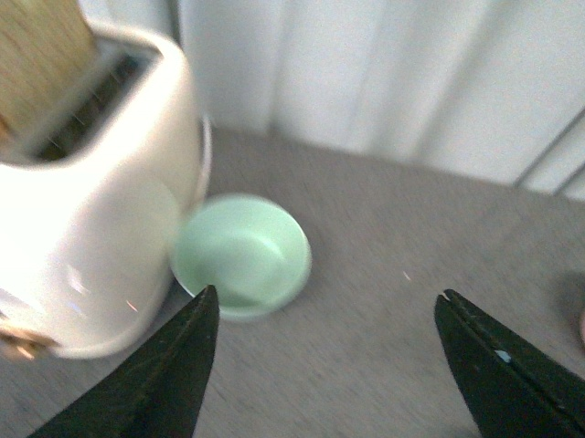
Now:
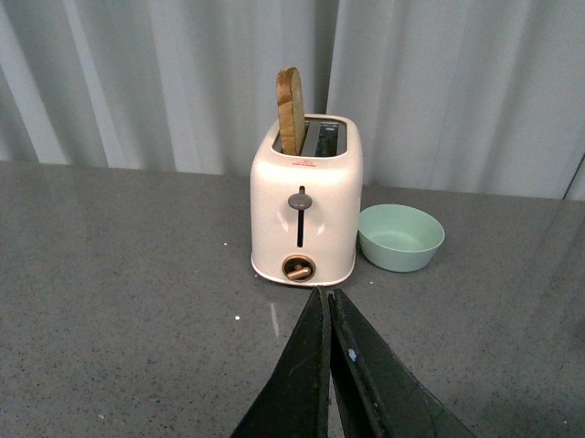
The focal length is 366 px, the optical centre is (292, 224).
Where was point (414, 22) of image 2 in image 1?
out of view
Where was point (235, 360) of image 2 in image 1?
out of view
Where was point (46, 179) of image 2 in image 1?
out of view
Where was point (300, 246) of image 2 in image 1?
[2, 322]
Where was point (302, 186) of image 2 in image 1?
out of view
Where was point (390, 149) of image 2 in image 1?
[291, 85]
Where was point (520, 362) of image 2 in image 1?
out of view
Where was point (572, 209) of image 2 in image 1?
[520, 207]
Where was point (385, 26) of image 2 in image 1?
out of view
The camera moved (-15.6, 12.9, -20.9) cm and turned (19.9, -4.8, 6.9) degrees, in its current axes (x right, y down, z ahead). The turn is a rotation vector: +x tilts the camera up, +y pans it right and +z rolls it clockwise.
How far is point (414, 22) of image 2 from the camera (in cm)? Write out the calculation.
Same point in image 1: out of view, so can't triangulate
Estimated depth ≈ 55.3 cm
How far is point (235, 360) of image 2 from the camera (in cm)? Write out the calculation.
Same point in image 1: out of view, so can't triangulate
Estimated depth ≈ 36.4 cm
